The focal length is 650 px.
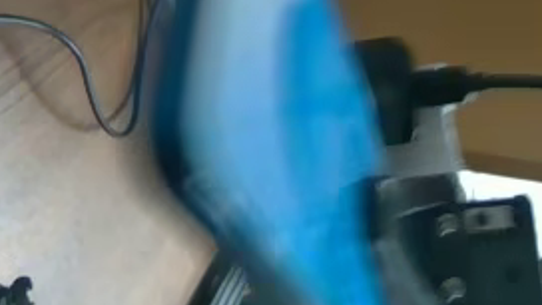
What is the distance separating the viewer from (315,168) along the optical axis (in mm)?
116

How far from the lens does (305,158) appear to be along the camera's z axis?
4.36 inches

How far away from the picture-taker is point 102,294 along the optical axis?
0.52 metres

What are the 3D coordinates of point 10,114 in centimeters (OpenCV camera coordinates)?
(-15.1, -2.3, 39.7)

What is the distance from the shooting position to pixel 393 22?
2.837 ft

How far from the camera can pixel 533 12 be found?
78.1 centimetres

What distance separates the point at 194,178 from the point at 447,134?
194mm

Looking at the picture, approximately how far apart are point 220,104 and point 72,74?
392mm

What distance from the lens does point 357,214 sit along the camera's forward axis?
0.489 ft

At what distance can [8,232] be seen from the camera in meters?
0.41

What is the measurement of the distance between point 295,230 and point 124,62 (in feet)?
1.39

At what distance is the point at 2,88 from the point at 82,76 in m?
0.07

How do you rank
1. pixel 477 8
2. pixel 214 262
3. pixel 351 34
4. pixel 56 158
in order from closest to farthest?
1. pixel 56 158
2. pixel 214 262
3. pixel 477 8
4. pixel 351 34

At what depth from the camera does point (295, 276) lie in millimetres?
99

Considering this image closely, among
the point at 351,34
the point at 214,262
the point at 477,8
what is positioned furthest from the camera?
the point at 351,34

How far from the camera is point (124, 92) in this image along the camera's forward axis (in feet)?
1.66

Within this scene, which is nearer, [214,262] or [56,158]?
[56,158]

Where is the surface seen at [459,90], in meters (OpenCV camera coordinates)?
(0.075, -0.025, 0.249)

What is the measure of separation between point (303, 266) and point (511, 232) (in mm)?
146

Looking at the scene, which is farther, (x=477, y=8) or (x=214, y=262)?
(x=477, y=8)

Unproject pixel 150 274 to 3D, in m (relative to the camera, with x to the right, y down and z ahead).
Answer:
(-0.102, 0.104, 0.586)
